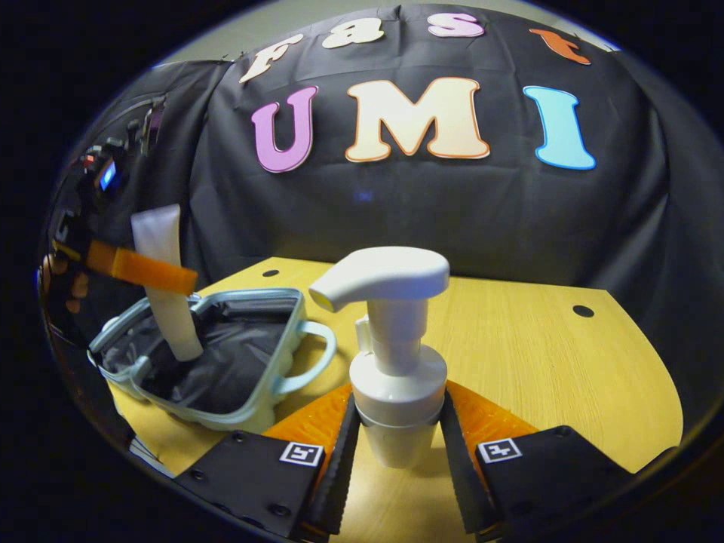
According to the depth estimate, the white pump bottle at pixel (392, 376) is 89 mm from the camera.
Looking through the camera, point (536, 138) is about 390 mm away.
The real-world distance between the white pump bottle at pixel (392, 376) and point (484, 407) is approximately 53 mm.
